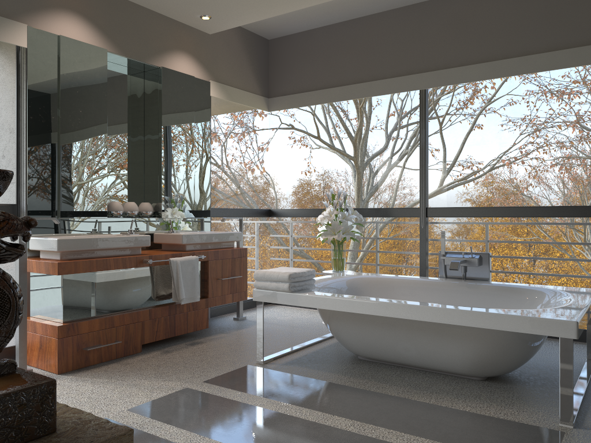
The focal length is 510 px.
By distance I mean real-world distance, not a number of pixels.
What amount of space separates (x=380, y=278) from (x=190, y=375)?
1745 mm

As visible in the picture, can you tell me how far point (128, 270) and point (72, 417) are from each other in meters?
3.09

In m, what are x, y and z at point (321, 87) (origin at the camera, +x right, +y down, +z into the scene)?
(0.27, -1.36, 5.40)

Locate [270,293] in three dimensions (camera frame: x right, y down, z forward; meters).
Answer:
(-0.16, 0.52, 3.41)

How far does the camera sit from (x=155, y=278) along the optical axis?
154 inches

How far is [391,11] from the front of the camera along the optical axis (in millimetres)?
4945

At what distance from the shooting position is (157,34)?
4.47 metres

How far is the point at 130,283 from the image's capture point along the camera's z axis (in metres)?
3.72

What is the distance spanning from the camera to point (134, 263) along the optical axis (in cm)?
369

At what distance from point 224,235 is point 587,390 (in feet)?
9.68

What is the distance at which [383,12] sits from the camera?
499cm

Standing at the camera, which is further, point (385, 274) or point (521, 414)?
point (385, 274)

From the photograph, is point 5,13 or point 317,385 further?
point 5,13

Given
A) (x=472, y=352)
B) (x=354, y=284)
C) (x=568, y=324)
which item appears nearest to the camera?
(x=568, y=324)

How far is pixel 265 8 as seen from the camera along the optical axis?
440 cm

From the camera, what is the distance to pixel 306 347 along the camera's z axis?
389 cm

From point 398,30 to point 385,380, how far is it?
11.0ft

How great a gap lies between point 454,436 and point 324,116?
759 inches

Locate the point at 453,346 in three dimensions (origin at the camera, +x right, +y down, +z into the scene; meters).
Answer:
(0.92, 0.76, 2.98)

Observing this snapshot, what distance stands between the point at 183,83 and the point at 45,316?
2357mm

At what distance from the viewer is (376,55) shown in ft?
16.5

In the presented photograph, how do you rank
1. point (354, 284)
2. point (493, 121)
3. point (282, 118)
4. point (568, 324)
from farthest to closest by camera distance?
1. point (282, 118)
2. point (493, 121)
3. point (354, 284)
4. point (568, 324)
